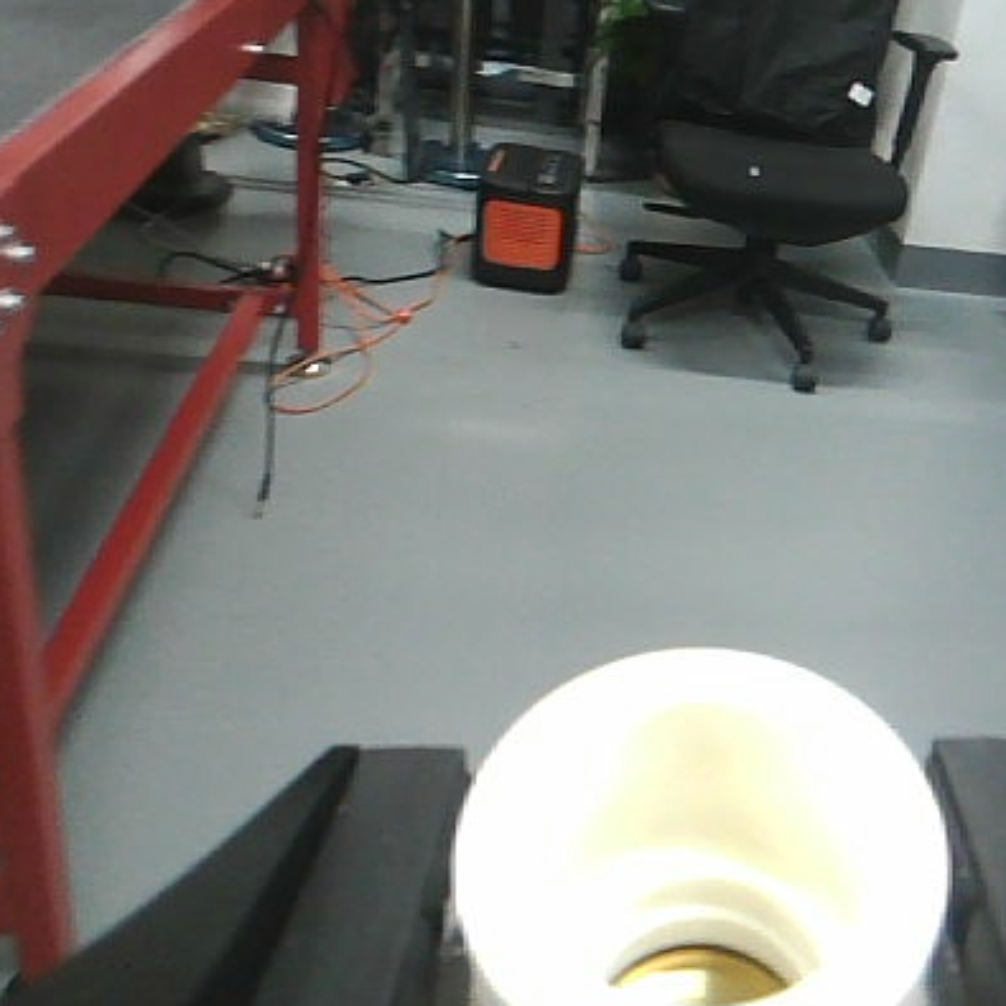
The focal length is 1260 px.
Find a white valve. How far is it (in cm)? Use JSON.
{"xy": [699, 851], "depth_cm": 11.0}
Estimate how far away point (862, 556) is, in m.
2.099
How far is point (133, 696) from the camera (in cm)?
157.5
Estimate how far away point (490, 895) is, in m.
0.094
